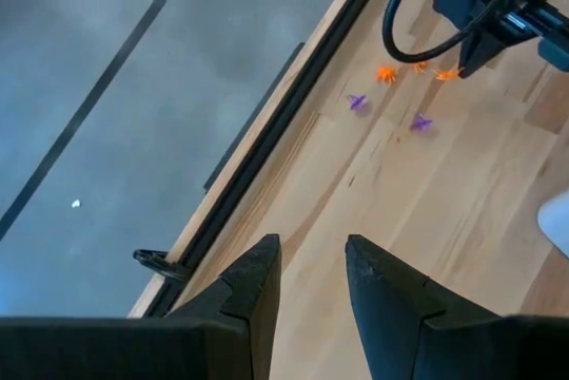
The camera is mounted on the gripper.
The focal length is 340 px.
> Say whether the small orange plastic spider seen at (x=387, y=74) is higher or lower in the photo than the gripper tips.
higher
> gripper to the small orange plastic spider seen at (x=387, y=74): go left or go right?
right
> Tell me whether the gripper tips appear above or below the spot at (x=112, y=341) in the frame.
above
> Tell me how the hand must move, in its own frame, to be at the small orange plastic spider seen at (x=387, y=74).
0.116 m to the right, 0.049 m up and 0.356 m forward
